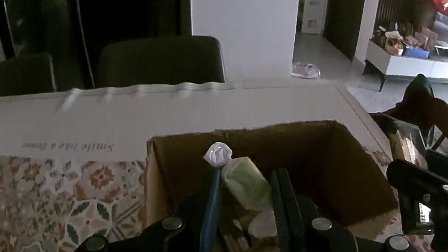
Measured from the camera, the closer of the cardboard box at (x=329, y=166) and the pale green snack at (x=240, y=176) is the pale green snack.
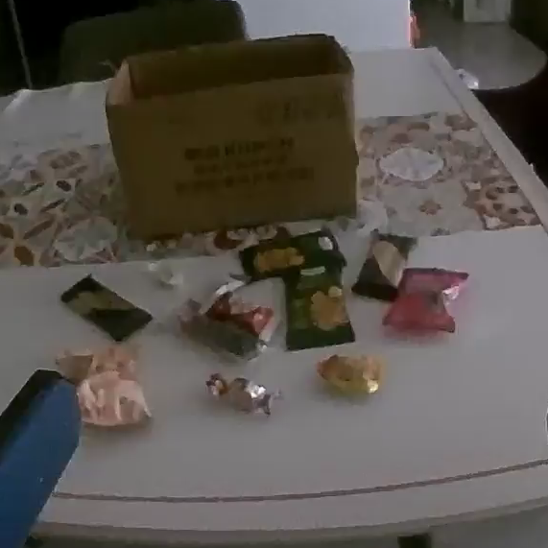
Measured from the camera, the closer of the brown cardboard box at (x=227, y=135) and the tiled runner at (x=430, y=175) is the brown cardboard box.
